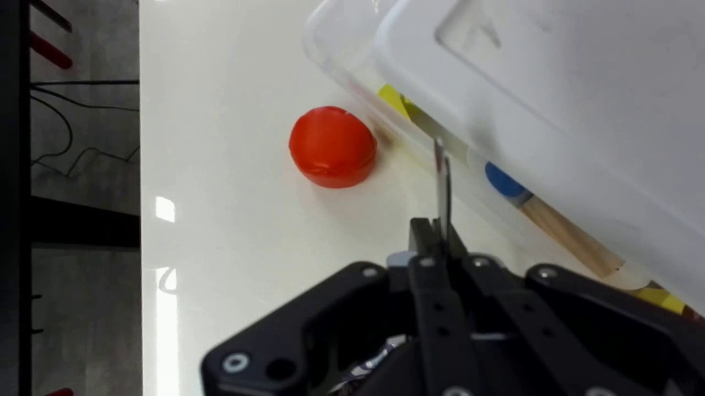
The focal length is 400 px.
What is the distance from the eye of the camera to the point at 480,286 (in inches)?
4.51

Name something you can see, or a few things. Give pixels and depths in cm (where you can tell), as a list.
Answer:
- bowl (372, 362)
- red ball (331, 145): 25.8 cm
- cake slicer (443, 189)

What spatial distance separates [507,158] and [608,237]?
51 mm

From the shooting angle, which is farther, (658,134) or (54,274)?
(54,274)

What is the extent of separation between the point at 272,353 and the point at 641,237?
14.7 centimetres

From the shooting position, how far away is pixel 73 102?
4.166ft

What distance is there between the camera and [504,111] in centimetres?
16.6

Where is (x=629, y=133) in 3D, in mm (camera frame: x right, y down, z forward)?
(111, -27, 164)

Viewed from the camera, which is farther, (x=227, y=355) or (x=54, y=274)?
(x=54, y=274)

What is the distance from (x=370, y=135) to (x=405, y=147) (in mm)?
43

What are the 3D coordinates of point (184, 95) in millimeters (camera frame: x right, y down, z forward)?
(-135, -82, 319)

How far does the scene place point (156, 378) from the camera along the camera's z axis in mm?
285

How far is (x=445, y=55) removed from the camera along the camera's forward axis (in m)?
0.17

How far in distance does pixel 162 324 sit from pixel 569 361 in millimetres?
285

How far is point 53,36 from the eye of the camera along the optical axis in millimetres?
1332

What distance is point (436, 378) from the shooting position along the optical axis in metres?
0.07

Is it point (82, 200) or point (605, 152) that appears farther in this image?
point (82, 200)

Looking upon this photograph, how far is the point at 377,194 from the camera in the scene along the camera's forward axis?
11.64 inches
